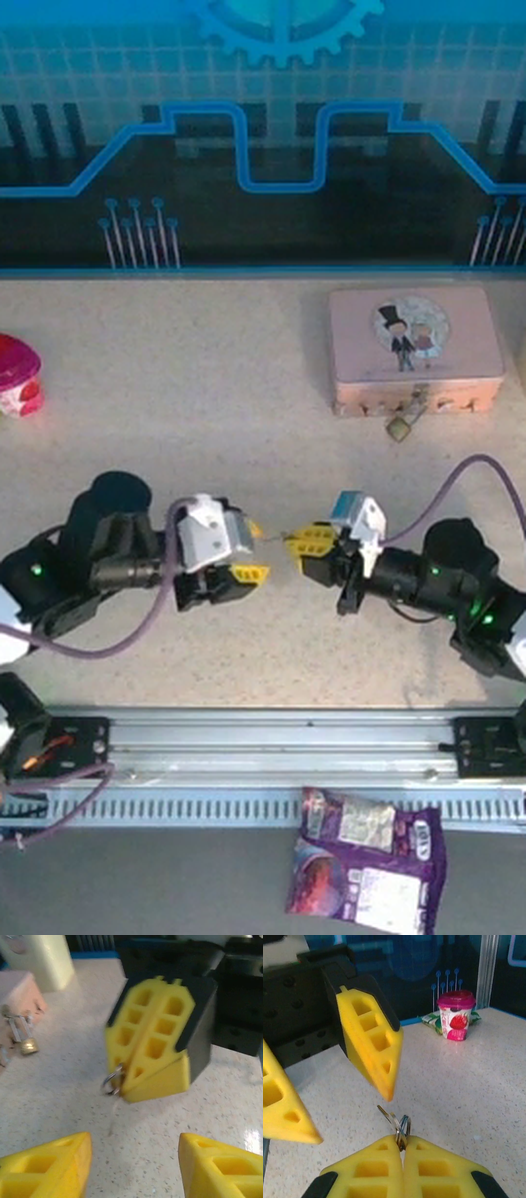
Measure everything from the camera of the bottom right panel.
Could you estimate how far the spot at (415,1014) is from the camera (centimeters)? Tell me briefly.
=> In this image, the depth of the spot at (415,1014) is roughly 77.2 cm.
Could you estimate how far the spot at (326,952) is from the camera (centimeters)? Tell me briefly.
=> In this image, the depth of the spot at (326,952) is roughly 13.7 cm.
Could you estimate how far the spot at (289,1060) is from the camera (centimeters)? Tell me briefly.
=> In this image, the depth of the spot at (289,1060) is roughly 15.6 cm.
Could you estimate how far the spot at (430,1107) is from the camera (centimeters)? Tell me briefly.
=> In this image, the depth of the spot at (430,1107) is roughly 36.0 cm.
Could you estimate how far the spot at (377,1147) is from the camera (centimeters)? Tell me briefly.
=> In this image, the depth of the spot at (377,1147) is roughly 8.0 cm.
